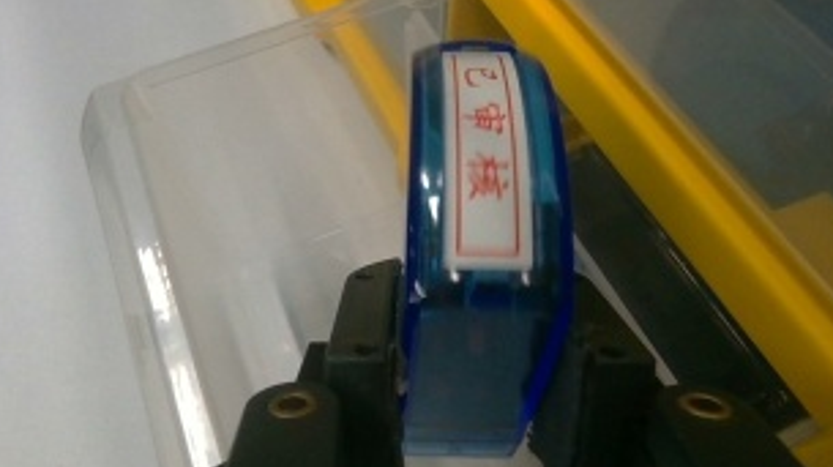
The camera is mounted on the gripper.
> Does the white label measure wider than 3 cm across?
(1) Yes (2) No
2
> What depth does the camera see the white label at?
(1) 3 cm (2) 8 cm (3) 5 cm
2
